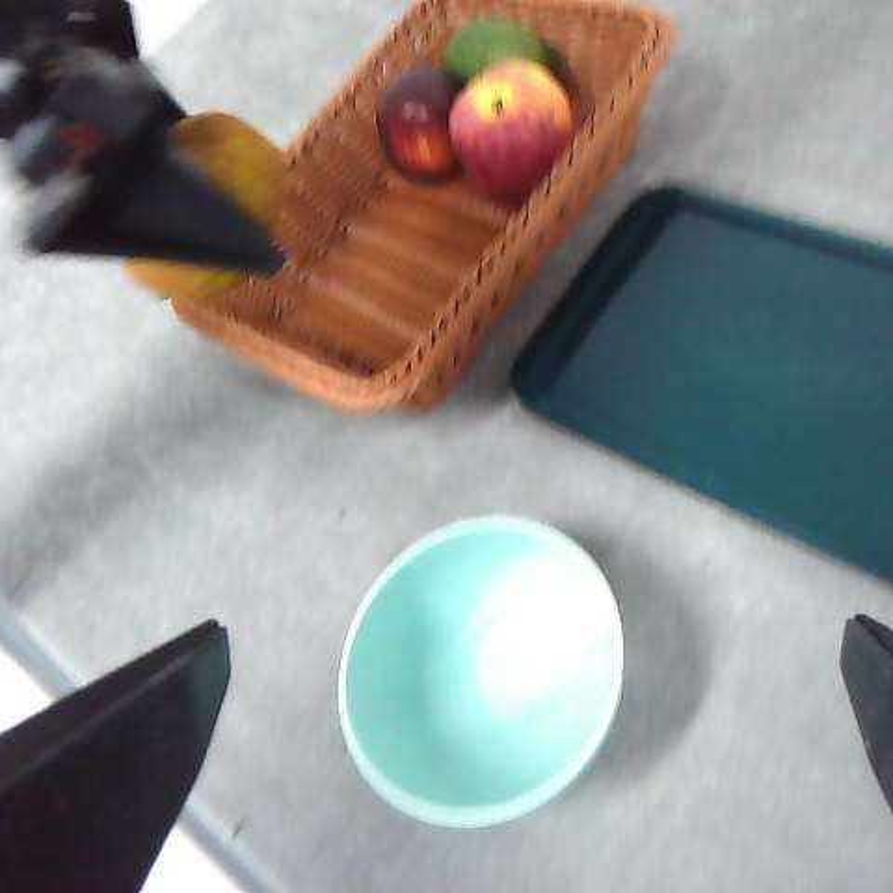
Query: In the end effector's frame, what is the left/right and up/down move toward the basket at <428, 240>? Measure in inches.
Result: left 2.6 and up 0.0
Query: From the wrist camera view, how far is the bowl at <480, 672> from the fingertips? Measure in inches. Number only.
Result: 11.0
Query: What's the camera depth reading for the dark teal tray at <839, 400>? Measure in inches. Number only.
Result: 15.6
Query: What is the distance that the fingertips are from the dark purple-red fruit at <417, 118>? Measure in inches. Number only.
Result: 17.3
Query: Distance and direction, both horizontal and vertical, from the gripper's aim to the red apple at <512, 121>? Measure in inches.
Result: left 0.5 and up 2.8
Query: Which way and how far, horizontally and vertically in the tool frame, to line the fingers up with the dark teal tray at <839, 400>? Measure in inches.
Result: right 5.6 and down 2.1
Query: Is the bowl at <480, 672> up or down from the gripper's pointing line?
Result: down
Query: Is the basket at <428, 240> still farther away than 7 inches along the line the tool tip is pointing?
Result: yes
